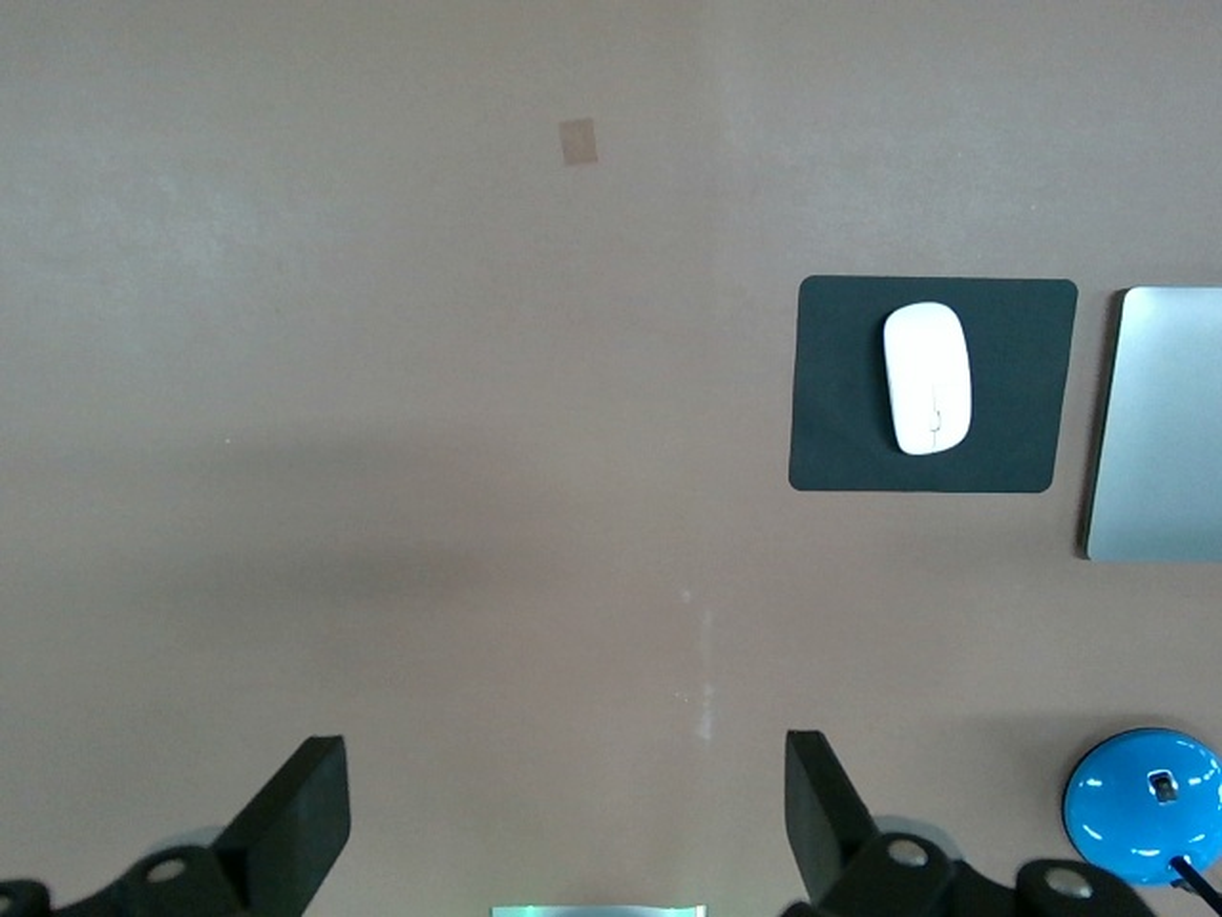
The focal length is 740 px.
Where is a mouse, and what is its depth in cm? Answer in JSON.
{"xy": [925, 375], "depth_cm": 53.3}
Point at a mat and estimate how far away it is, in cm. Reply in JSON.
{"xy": [1024, 411], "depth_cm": 55.8}
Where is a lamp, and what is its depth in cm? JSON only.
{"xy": [1144, 801], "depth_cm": 60.0}
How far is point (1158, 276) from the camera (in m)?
0.537
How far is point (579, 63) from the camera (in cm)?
50.5
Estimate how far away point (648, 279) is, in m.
0.536
